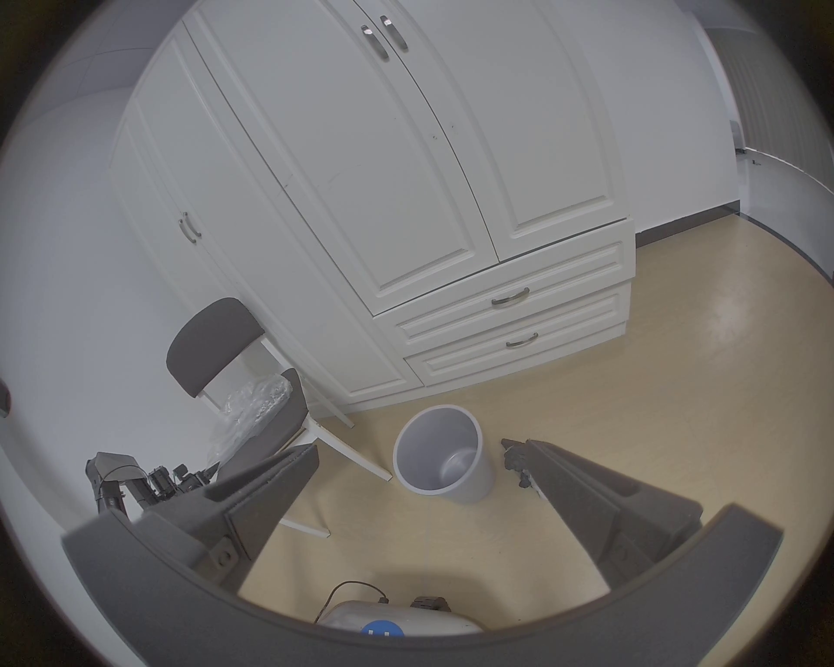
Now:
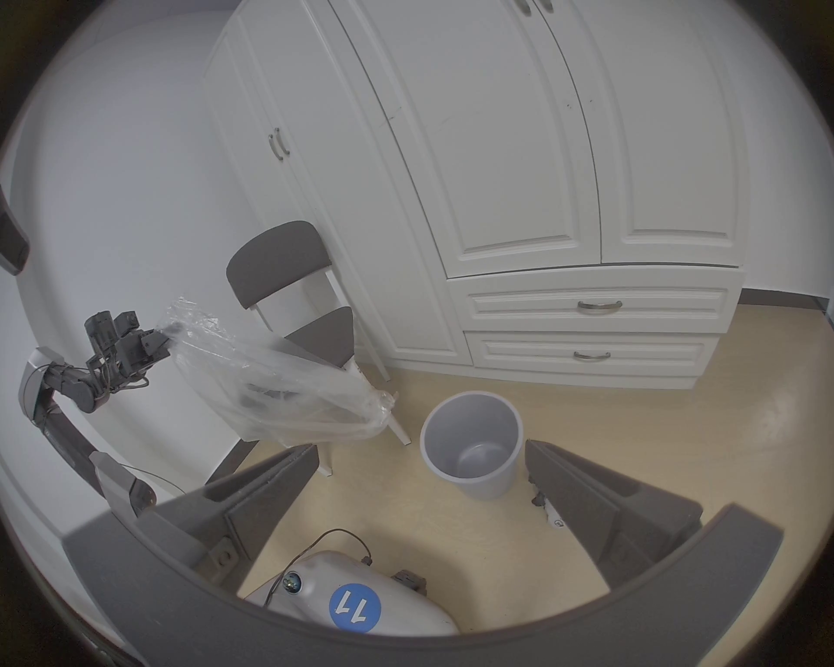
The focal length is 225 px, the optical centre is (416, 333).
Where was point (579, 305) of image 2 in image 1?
[493, 303]
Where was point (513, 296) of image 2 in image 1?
[435, 314]
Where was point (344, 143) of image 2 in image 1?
[249, 216]
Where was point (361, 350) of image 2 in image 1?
[316, 406]
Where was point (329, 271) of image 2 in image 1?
[264, 340]
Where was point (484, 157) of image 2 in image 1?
[373, 203]
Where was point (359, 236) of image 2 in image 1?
[283, 299]
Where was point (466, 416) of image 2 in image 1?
[430, 433]
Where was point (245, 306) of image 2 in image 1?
[193, 395]
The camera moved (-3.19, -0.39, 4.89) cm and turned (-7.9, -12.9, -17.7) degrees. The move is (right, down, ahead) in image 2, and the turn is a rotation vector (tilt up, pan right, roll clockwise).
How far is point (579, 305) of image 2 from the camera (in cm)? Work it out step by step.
In image 1: (493, 303)
Lens distortion: too large to triangulate
Depth ≈ 47.5 cm
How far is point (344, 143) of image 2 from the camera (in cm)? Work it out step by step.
In image 1: (249, 216)
Lens distortion: too large to triangulate
Depth ≈ 47.4 cm
